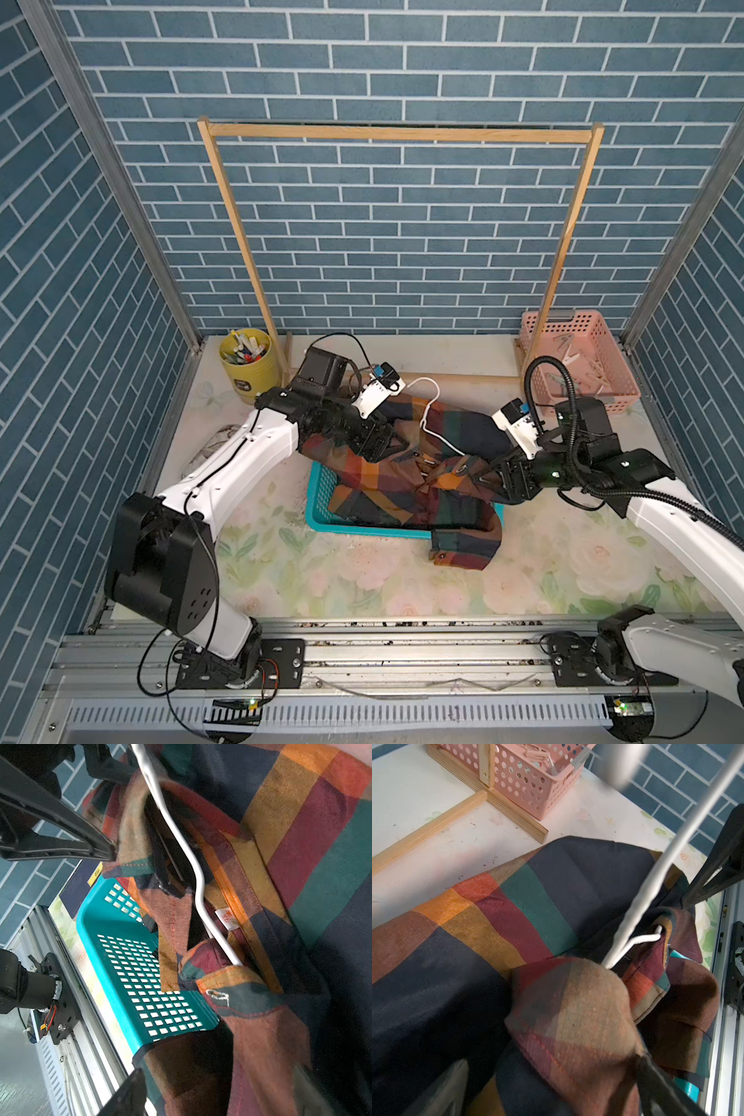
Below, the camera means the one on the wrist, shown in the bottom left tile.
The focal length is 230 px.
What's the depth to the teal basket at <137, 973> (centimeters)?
About 30 cm.
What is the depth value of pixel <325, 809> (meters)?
About 0.15 m.
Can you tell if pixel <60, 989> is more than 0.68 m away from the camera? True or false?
False.
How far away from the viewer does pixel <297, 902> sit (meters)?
About 0.17 m.
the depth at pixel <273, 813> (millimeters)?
About 179 mm.
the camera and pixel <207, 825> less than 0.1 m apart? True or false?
False.
